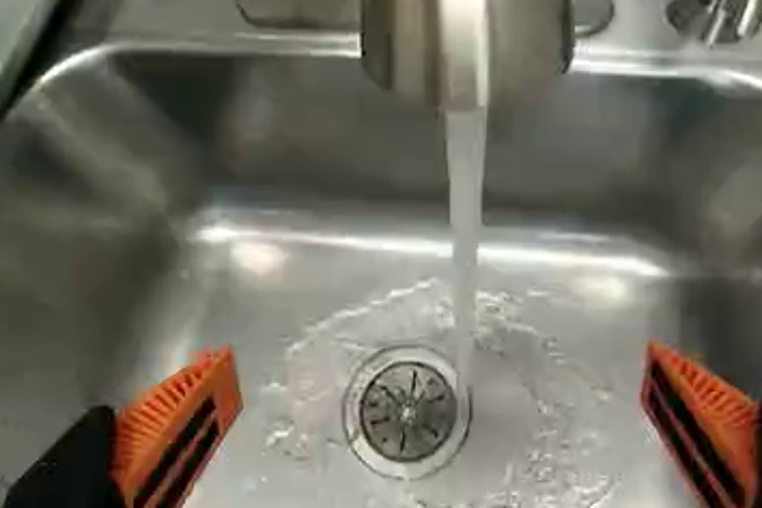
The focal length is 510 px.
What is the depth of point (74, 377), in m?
0.397
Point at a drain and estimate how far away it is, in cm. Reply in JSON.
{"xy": [405, 407], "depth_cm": 46.2}
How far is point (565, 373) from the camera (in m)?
0.456
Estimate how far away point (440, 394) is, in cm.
46.3
